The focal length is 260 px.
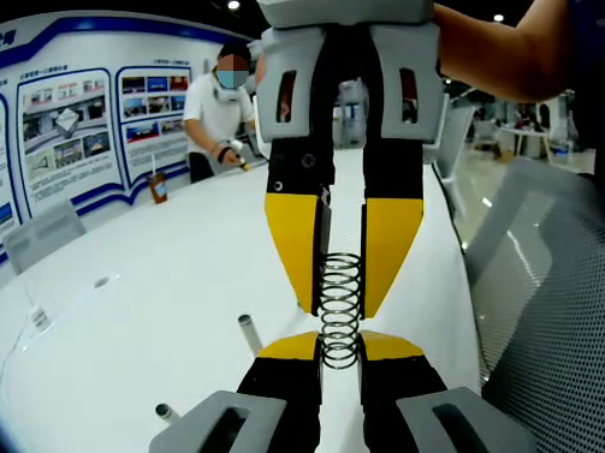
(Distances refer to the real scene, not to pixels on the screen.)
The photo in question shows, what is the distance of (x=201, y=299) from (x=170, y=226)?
1.331ft

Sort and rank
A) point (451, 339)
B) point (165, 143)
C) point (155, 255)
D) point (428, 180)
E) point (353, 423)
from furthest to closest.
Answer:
1. point (165, 143)
2. point (428, 180)
3. point (155, 255)
4. point (451, 339)
5. point (353, 423)

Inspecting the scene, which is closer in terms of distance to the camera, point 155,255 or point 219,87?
point 155,255

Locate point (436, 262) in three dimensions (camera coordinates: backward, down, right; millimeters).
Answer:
(-317, 52, 184)

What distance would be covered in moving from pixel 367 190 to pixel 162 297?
360 mm

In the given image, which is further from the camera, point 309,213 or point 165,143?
point 165,143

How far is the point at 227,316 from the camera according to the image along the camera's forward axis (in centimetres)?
28.5

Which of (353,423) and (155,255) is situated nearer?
(353,423)

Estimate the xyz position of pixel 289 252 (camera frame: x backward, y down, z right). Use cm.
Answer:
(-9.3, 1.0, -0.5)

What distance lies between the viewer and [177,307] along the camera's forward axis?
1.012 ft

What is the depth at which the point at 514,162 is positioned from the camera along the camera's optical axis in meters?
0.240

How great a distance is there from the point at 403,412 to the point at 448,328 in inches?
8.18

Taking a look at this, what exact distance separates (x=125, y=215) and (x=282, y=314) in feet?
3.041

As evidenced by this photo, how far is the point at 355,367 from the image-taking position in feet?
0.647

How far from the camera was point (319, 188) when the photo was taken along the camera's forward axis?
0.093 m

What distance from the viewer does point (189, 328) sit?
0.268m

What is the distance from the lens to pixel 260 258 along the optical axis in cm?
40.9

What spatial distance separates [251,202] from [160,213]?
14.16 inches

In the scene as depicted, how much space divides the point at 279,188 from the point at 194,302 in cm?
29.0

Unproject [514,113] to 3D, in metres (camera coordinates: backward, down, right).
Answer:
(-3.471, -2.297, 4.256)

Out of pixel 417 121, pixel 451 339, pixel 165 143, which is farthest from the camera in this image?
pixel 165 143

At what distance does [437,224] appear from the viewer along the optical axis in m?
0.424

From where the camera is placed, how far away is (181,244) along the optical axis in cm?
51.2
